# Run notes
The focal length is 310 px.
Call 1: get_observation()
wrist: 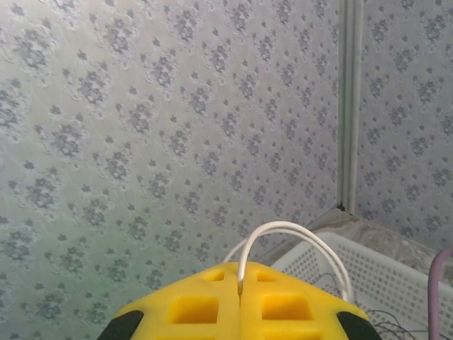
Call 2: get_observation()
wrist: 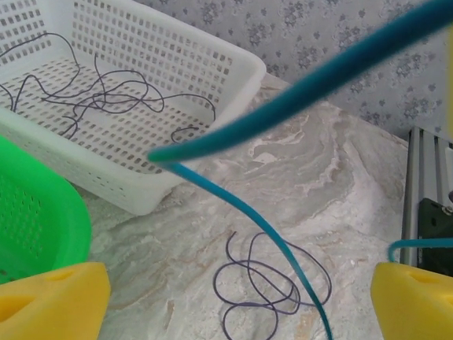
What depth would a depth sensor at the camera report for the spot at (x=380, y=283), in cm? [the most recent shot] 8.8 cm.
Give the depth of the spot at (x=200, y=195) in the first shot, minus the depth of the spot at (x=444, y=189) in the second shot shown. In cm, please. 16.1 cm.
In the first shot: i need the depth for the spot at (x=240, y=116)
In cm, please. 63.7 cm.
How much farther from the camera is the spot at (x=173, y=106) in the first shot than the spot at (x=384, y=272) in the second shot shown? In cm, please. 46.0 cm.
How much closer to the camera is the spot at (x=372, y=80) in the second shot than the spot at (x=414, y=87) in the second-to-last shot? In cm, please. 8.8 cm.
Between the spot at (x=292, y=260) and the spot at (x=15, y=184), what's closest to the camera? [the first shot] The spot at (x=15, y=184).
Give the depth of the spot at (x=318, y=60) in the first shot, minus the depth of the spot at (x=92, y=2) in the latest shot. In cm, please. 29.6 cm.
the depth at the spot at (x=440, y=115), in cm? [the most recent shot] 56.3 cm.
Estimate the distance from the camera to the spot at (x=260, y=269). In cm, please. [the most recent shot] 31.2 cm.
